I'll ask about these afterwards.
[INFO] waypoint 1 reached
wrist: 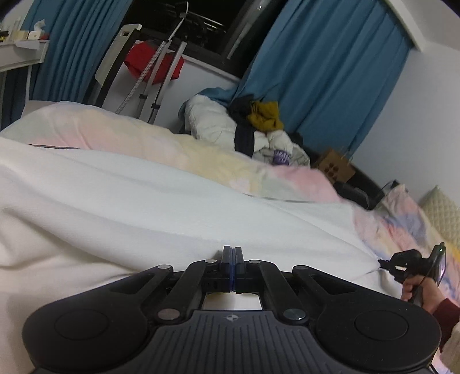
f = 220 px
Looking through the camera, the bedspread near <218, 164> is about 19.7 inches away.
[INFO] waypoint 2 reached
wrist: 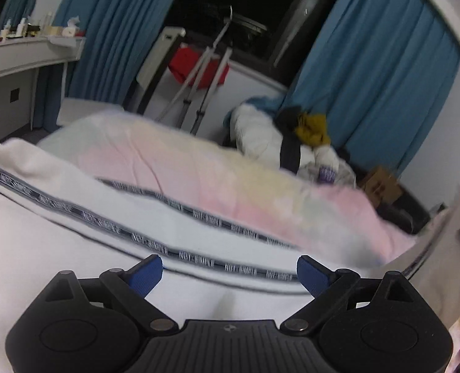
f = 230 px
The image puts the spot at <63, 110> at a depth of 36.5 inches.
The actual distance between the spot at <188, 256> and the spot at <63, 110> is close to 46.5 inches.
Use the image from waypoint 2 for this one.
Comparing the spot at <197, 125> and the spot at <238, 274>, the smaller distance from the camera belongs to the spot at <238, 274>.
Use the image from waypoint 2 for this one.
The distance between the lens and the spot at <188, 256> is 9.9 inches.
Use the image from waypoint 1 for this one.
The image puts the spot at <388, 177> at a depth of 64.8 inches.
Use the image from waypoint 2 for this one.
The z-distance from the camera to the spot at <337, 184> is 49.0 inches.
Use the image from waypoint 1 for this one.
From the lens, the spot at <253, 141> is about 45.8 inches away.
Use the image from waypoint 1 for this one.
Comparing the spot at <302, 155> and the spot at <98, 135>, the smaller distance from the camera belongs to the spot at <98, 135>.
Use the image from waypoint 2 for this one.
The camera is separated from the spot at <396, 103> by 59.3 inches.
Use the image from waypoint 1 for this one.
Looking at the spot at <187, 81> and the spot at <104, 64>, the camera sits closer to the spot at <104, 64>.
